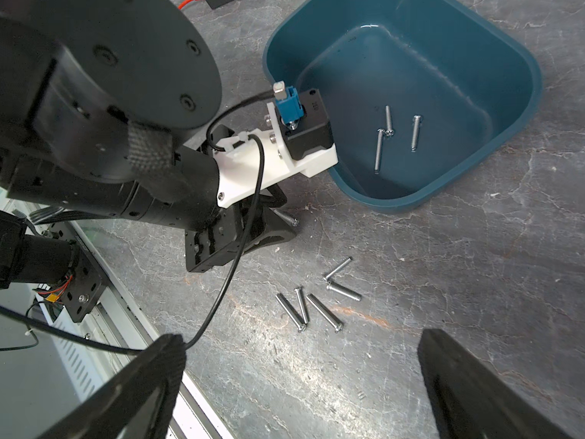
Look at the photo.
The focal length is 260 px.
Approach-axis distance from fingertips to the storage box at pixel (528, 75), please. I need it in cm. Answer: 14.3 cm
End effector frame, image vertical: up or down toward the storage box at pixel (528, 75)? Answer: up
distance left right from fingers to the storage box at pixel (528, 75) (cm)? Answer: 16.2 cm to the right
